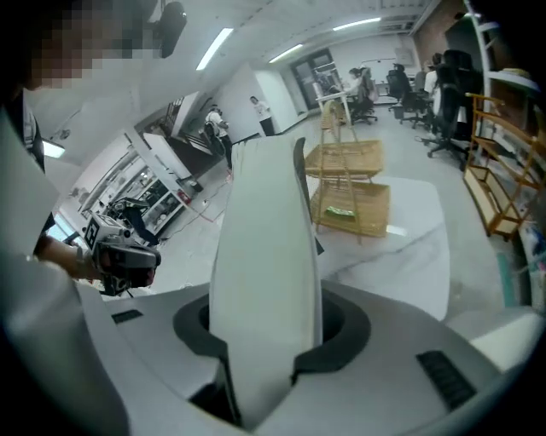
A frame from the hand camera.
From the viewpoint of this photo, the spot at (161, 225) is two hundred thirty-nine centimetres away.
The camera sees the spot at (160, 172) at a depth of two hundred forty-one centimetres.
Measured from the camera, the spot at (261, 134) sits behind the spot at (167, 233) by two hundred five centimetres.
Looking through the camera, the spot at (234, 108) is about three hundred eighty-four centimetres away.
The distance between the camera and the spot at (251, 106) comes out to three hundred fifty-seven centimetres.
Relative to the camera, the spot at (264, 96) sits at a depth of three hundred eleven centimetres.
